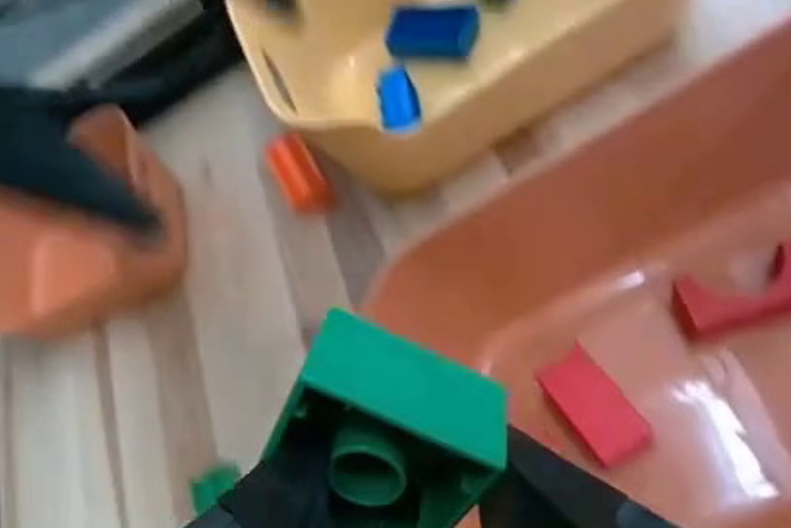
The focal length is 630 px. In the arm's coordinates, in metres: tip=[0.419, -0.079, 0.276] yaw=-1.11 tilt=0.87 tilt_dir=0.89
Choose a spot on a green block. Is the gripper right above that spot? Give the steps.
Green block: at (410, 409)
Where the gripper would land: (393, 454)
Gap right in the picture ≈ 0.011 m
Gap up in the picture ≈ 0.000 m
Picture right, in the arm's axes = (cos(yaw), sin(yaw)) = (cos(-1.11), sin(-1.11)) = (0.445, -0.896)
Picture up, in the arm's axes = (-sin(yaw), cos(yaw)) = (0.896, 0.445)
Move = gap right × picture right + gap up × picture up = 0.011 × (0.445, -0.896) + 0.000 × (0.896, 0.445) = (0.005, -0.010) m
Target = tip + move = (0.419, -0.079) + (0.005, -0.010) = (0.424, -0.089) m
Distance to move = √(0.005² + (-0.010)²) = 0.011 m
Lined up (within 0.02 m)? 0.011 < 0.02, so yes
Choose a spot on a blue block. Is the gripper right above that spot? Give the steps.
Blue block: at (432, 31)
Where the gripper would land: (393, 454)
Gap right in the picture ≈ -0.039 m (as if seen from straight overhead; perspective puts the point's pixel right of the landing spot)
Gap up in the picture ≈ 0.358 m
Picture right, in the arm's axes = (cos(yaw), sin(yaw)) = (cos(-1.11), sin(-1.11)) = (0.445, -0.896)
Picture up, in the arm's axes = (-sin(yaw), cos(yaw)) = (0.896, 0.445)
Move = gap right × picture right + gap up × picture up = -0.039 × (0.445, -0.896) + 0.358 × (0.896, 0.445) = (0.303, 0.194) m
Target = tip + move = (0.419, -0.079) + (0.303, 0.194) = (0.722, 0.115) m
Distance to move = √(0.303² + 0.194²) = 0.360 m
Lined up (within 0.02 m)? 0.360 ≥ 0.02, so no
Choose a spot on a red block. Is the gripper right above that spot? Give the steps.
Red block: at (604, 418)
Where the gripper would land: (393, 454)
Gap right in the picture ≈ 0.026 m
Gap up in the picture ≈ 0.066 m
Picture right, in the arm's axes = (cos(yaw), sin(yaw)) = (cos(-1.11), sin(-1.11)) = (0.445, -0.896)
Picture up, in the arm's axes = (-sin(yaw), cos(yaw)) = (0.896, 0.445)
Move = gap right × picture right + gap up × picture up = 0.026 × (0.445, -0.896) + 0.066 × (0.896, 0.445) = (0.071, 0.006) m
Target = tip + move = (0.419, -0.079) + (0.071, 0.006) = (0.490, -0.073) m
Distance to move = √(0.071² + 0.006²) = 0.071 m
Lined up (within 0.02 m)? 0.071 ≥ 0.02, so no
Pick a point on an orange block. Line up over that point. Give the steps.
Orange block: at (291, 159)
Where the gripper would land: (393, 454)
Gap right in the picture ≈ -0.161 m
Gap up in the picture ≈ 0.299 m
Picture right, in the arm's axes = (cos(yaw), sin(yaw)) = (cos(-1.11), sin(-1.11)) = (0.445, -0.896)
Picture up, in the arm's axes = (-sin(yaw), cos(yaw)) = (0.896, 0.445)
Move = gap right × picture right + gap up × picture up = -0.161 × (0.445, -0.896) + 0.299 × (0.896, 0.445) = (0.196, 0.277) m
Target = tip + move = (0.419, -0.079) + (0.196, 0.277) = (0.615, 0.198) m
Distance to move = √(0.196² + 0.277²) = 0.339 m
Lined up already (within 0.02 m)? 0.339 ≥ 0.02, so no
